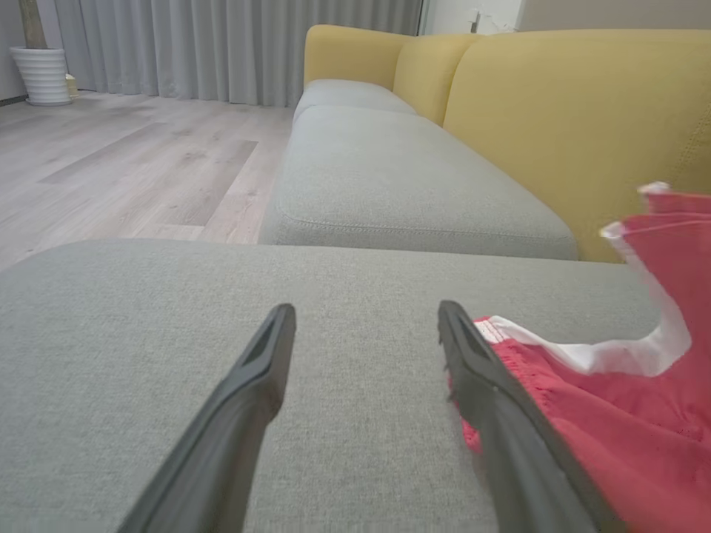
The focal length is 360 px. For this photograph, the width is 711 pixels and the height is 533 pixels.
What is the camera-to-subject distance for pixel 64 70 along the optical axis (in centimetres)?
267.1

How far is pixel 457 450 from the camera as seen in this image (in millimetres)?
199

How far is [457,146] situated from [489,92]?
25.5 centimetres

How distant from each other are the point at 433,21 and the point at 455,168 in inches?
102.30

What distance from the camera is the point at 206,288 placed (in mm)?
321

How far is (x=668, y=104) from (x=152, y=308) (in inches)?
29.06

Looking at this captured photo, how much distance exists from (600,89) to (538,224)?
300 mm

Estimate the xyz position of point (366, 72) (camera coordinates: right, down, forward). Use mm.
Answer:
(76, -1359, 2568)

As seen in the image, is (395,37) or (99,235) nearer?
(99,235)

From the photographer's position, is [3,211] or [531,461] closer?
[531,461]

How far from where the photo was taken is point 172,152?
1.91 meters

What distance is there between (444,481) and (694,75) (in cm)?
67.9

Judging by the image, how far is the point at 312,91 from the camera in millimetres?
2006

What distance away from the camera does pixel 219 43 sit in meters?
3.19

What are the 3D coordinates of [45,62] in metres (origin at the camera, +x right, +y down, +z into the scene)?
(-2.164, -1.428, 2.515)

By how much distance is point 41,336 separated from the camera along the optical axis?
25.6cm

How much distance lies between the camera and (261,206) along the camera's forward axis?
144.1 cm

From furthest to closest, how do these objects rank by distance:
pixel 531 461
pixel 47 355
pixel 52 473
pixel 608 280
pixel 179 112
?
pixel 179 112 > pixel 608 280 > pixel 47 355 > pixel 52 473 > pixel 531 461

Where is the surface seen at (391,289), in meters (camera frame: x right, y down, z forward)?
(0.034, 0.021, 0.339)

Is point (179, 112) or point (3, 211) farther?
point (179, 112)

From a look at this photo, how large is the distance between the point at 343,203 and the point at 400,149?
34.2 centimetres

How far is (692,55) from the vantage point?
516 mm

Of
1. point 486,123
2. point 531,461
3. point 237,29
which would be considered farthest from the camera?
point 237,29
